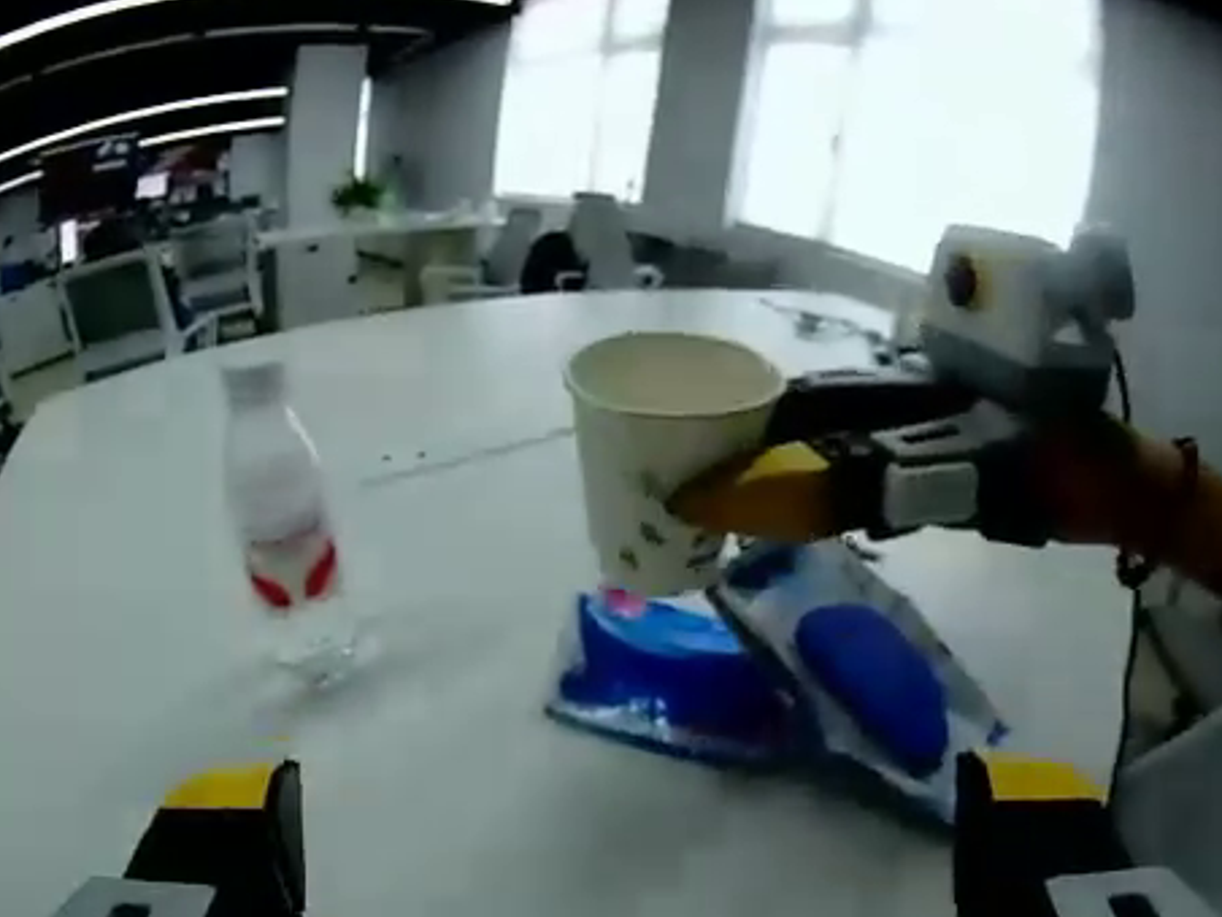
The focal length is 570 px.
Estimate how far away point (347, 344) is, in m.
0.781
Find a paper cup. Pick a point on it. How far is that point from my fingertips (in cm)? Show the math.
Where the fingertips would meet: pixel (603, 743), depth ≈ 12.4 cm
Paper cup: pixel (636, 374), depth ≈ 20.6 cm
Forward = object depth − fingertip depth = 20.6 − 12.4 = 8.2 cm
Right of the fingertips ≈ 1.1 cm
Down from the fingertips ≈ -10.5 cm
Straight-line distance = √(forward² + right² + down²) = √(8.2² + 1.1² + (-10.5)²) = 13.4 cm
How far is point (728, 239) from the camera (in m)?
2.712
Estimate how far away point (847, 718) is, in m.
0.257
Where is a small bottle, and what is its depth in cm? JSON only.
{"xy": [274, 488], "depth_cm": 21.1}
